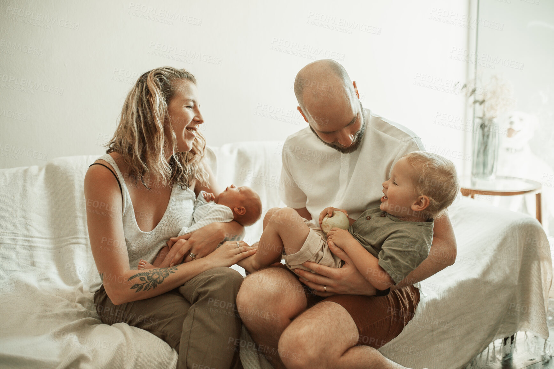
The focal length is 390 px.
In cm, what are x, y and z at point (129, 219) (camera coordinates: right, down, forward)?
(-53, 12, 139)

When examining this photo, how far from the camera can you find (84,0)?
2086 mm

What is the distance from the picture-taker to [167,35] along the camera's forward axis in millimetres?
2328

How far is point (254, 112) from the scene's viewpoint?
8.89 ft

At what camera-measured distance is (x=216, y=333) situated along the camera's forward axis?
3.91ft

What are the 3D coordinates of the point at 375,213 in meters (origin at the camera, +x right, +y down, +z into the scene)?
(0.35, 0.10, 1.38)

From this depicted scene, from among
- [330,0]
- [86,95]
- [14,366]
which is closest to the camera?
[14,366]

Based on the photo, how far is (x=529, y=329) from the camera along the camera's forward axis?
1.67m

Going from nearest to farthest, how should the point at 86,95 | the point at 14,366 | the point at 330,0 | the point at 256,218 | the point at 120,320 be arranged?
the point at 14,366
the point at 120,320
the point at 256,218
the point at 86,95
the point at 330,0

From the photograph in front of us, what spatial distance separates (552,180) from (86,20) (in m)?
3.36

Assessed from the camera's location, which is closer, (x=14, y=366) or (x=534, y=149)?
(x=14, y=366)

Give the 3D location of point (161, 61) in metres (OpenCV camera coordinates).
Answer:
(-0.70, -0.74, 2.33)

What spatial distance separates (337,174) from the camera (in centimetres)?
159

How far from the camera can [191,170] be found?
5.46 ft

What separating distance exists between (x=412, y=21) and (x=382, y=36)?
1.25ft

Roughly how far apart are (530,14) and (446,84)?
0.82 meters

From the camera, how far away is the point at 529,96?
306 cm

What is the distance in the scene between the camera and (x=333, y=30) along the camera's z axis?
2959 millimetres

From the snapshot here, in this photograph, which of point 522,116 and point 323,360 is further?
point 522,116

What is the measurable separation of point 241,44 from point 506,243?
1943 millimetres

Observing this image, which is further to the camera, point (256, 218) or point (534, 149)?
point (534, 149)

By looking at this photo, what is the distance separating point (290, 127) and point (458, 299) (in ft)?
5.81

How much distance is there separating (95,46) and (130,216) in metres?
1.24
